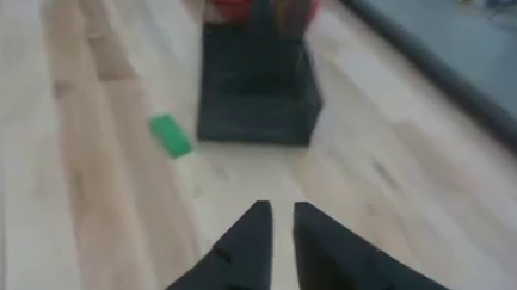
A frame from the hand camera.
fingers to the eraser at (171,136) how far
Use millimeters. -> 247
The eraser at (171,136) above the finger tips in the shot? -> yes
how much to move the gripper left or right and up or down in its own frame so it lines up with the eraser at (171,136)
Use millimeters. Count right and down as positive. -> (-77, 55)
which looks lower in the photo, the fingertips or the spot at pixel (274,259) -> the spot at pixel (274,259)
